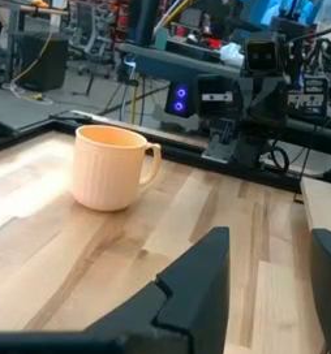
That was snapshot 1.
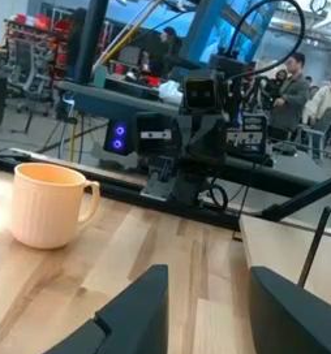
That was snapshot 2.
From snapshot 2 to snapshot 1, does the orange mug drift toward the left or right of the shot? Right.
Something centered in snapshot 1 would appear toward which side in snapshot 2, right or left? Left.
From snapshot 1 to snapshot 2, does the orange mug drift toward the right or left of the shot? Left.
